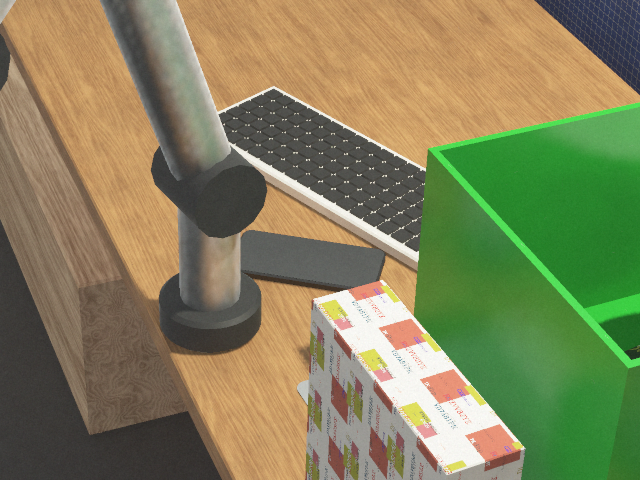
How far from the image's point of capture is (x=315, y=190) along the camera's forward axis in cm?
157.6

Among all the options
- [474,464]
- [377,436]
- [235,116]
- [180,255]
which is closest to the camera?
[474,464]

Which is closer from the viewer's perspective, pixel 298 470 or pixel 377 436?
pixel 377 436

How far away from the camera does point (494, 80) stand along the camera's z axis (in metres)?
1.806

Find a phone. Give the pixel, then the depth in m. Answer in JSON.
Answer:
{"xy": [308, 261], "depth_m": 1.490}

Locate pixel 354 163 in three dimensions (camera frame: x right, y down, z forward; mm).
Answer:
(37, -81, 1619)

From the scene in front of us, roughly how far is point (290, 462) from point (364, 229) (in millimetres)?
328

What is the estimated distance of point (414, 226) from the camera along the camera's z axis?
152.9 cm

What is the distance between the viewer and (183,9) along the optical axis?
1.927m

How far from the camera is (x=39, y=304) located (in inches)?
107.77

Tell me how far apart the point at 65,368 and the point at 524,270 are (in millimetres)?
1578

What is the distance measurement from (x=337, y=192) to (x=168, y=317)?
0.903 feet

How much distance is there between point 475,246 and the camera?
1.223m

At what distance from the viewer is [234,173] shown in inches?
50.70

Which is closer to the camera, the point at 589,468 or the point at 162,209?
the point at 589,468

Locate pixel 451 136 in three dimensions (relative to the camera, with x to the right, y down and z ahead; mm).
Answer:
(146, -115, 1701)

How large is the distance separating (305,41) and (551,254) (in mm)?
589

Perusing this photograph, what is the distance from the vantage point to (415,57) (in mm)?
1845
